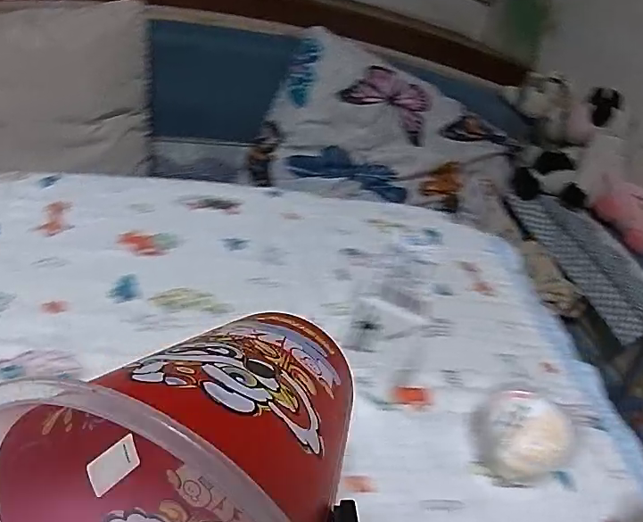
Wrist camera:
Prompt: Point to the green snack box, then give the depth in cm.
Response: Not in the image

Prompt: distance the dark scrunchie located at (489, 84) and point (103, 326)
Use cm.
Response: Can't see any dark scrunchie

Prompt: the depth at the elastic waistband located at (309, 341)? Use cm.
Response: Not found

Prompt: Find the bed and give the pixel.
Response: (46, 271)

